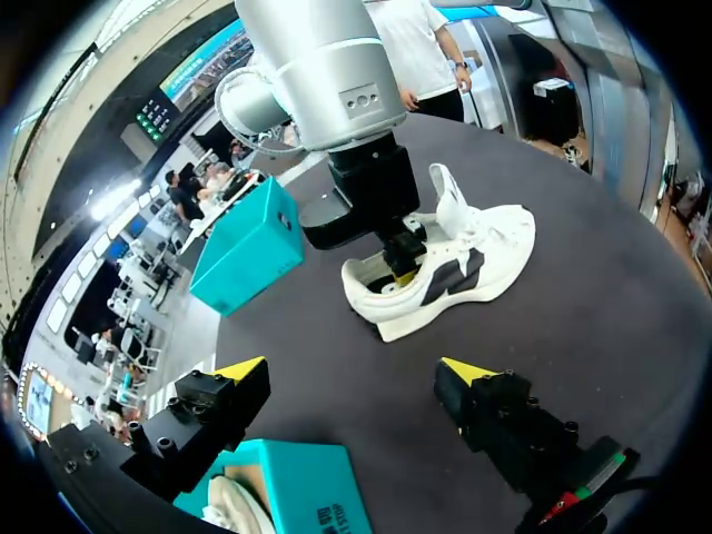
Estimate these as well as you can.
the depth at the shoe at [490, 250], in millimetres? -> 254 millimetres
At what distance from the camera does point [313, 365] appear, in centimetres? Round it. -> 36 centimetres
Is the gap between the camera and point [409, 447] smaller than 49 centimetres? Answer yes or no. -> yes
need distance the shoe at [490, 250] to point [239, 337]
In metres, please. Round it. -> 0.54 metres
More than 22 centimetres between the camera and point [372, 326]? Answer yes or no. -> yes
